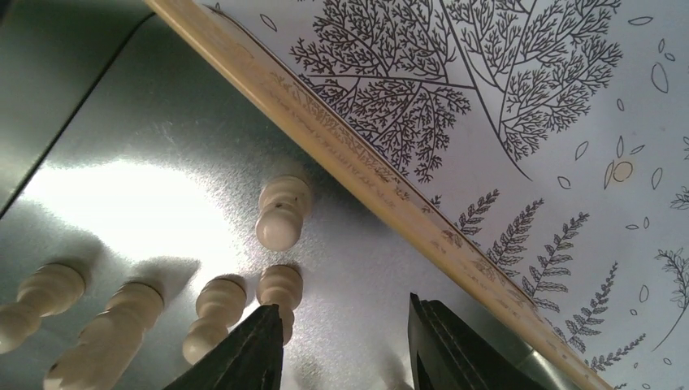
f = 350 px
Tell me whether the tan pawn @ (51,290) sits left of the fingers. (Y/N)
Y
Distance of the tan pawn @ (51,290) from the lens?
Approx. 10.7 centimeters
